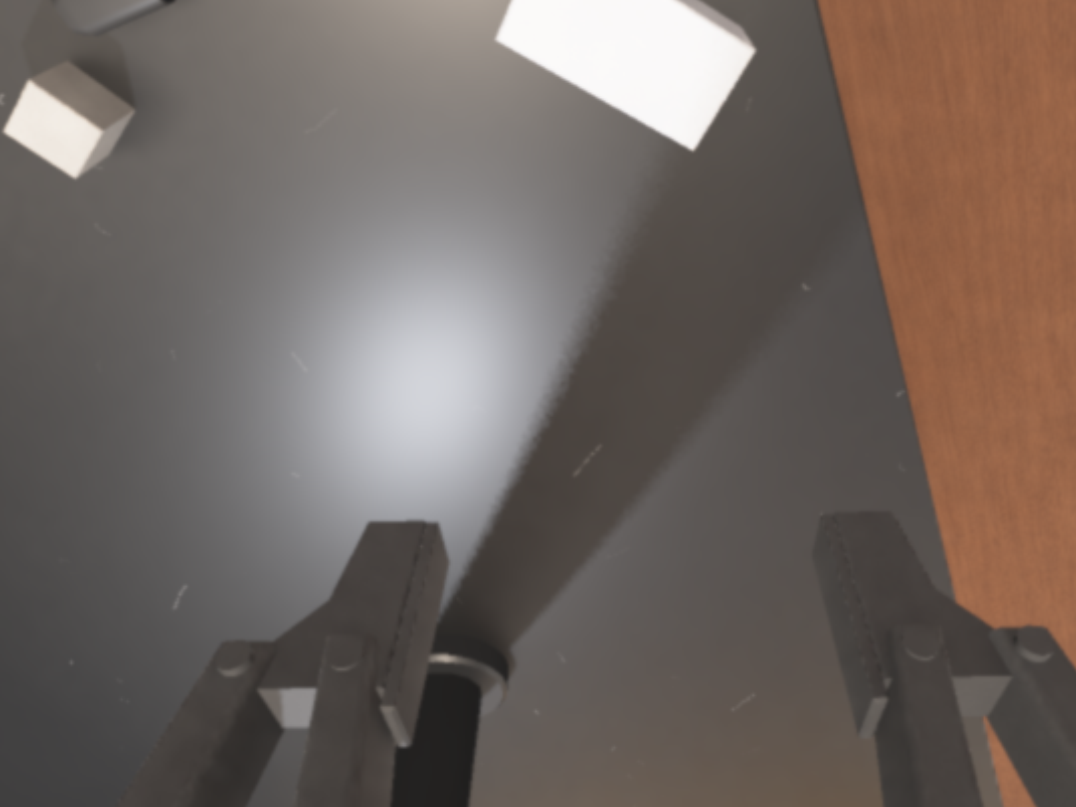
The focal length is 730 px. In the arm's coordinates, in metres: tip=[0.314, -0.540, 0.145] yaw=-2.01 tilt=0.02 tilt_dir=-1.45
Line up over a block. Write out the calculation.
Block: at (624, 33)
Going straight down, the gripper lands at: (608, 104)
Gap right in the picture ≈ 0.006 m
Gap up in the picture ≈ 0.034 m
Picture right, in the arm's axes = (cos(yaw), sin(yaw)) = (cos(-2.01), sin(-2.01)) = (-0.425, -0.905)
Picture up, in the arm's axes = (-sin(yaw), cos(yaw)) = (0.905, -0.425)
Move = gap right × picture right + gap up × picture up = 0.006 × (-0.425, -0.905) + 0.034 × (0.905, -0.425) = (0.028, -0.020) m
Target = tip + move = (0.314, -0.540) + (0.028, -0.020) = (0.342, -0.560) m
Length of the move = √(0.028² + (-0.020)²) = 0.034 m
Lined up to begin with (within 0.02 m)? 0.034 ≥ 0.02, so no
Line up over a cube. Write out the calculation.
Cube: at (69, 119)
Going straight down, the gripper lands at: (608, 104)
Gap right in the picture ≈ -0.199 m
Gap up in the picture ≈ 0.009 m, after correcting for the viewing angle (in raw pixels, the point is below the landing spot)
Picture right, in the arm's axes = (cos(yaw), sin(yaw)) = (cos(-2.01), sin(-2.01)) = (-0.425, -0.905)
Picture up, in the arm's axes = (-sin(yaw), cos(yaw)) = (0.905, -0.425)
Move = gap right × picture right + gap up × picture up = -0.199 × (-0.425, -0.905) + 0.009 × (0.905, -0.425) = (0.093, 0.176) m
Target = tip + move = (0.314, -0.540) + (0.093, 0.176) = (0.407, -0.364) m
Length of the move = √(0.093² + 0.176²) = 0.199 m
Lined up to begin with (within 0.02 m)? 0.199 ≥ 0.02, so no
